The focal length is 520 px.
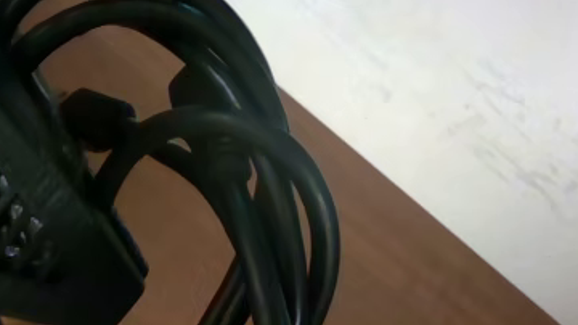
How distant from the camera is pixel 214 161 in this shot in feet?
0.353

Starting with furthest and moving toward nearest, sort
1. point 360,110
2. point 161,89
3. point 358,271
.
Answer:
point 360,110 → point 161,89 → point 358,271

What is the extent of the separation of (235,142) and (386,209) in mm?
581

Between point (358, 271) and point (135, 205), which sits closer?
point (135, 205)

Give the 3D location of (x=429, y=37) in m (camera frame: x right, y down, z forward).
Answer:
(0.156, -0.138, 0.586)

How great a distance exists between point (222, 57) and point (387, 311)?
0.509 m

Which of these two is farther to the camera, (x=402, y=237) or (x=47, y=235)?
(x=402, y=237)

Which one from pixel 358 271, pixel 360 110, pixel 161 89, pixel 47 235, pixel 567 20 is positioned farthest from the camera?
pixel 360 110

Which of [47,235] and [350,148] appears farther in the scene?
[350,148]

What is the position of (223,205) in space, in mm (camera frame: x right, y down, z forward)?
(-14, 9, 109)

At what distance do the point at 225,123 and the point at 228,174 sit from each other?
11 millimetres

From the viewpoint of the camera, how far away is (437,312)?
60.2 centimetres

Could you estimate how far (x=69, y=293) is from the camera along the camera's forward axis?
0.355ft

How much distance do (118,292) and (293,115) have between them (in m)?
0.596

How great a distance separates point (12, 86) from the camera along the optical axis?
100mm

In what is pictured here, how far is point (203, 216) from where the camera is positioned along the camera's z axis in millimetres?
542

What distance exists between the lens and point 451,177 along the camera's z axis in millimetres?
657

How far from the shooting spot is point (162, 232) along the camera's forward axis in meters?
0.511

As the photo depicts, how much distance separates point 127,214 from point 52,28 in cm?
42.1

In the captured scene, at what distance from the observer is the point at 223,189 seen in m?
0.108

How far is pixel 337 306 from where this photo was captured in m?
0.546

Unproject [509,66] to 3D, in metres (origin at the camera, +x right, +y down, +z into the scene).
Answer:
(0.234, -0.101, 0.556)

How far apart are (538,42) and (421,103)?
0.476 feet
